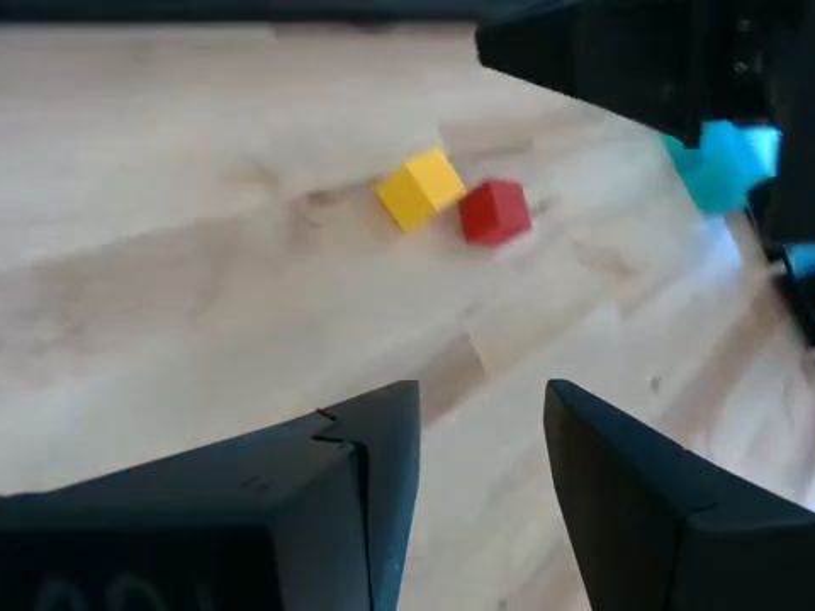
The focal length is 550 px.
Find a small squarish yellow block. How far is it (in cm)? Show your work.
Pixel: (421, 187)
Opposite edges: (391, 211), (450, 166)
Size in pixels = sqrt((450 - 391)**2 + (211 - 166)**2) = 74 px
Actual size ~ 4.2 cm
Distance from the camera = focal length * actual size / size in pixels = 550 * 4.2 / 74 = 31.2 cm
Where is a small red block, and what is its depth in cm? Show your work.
Pixel: (493, 209)
Opposite edges: (462, 220), (526, 204)
Size in pixels = sqrt((526 - 462)**2 + (220 - 204)**2) = 66 px
Actual size ~ 4.0 cm
Distance from the camera = focal length * actual size / size in pixels = 550 * 4.0 / 66 = 33.3 cm
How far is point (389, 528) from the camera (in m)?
0.073
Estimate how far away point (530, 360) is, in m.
0.341
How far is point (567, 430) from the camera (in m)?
0.090
